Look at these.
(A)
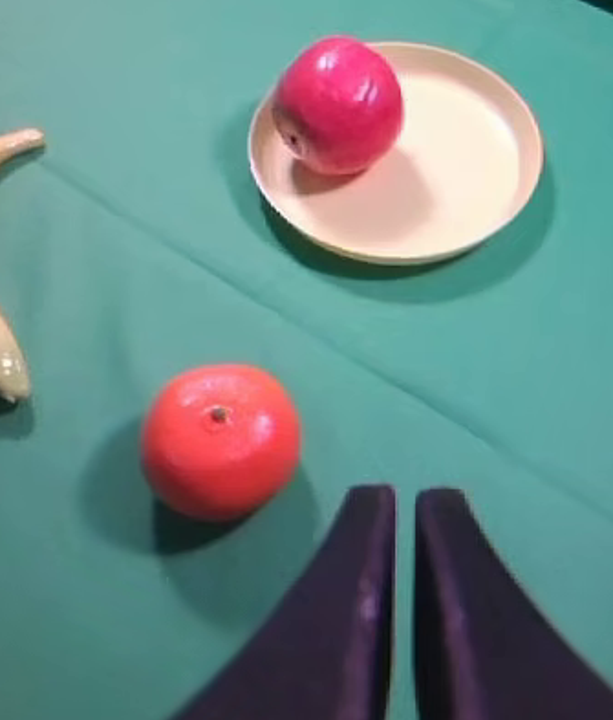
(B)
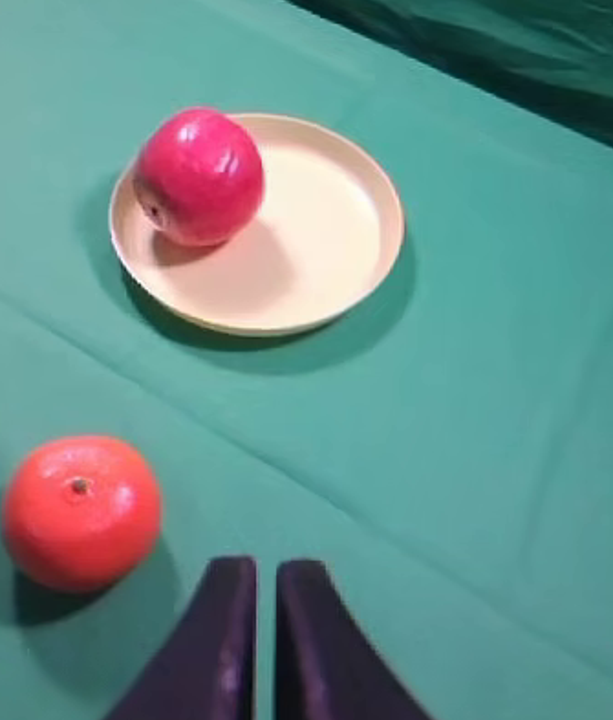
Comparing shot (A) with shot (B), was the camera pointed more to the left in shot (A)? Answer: yes
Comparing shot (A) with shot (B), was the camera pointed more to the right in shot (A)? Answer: no
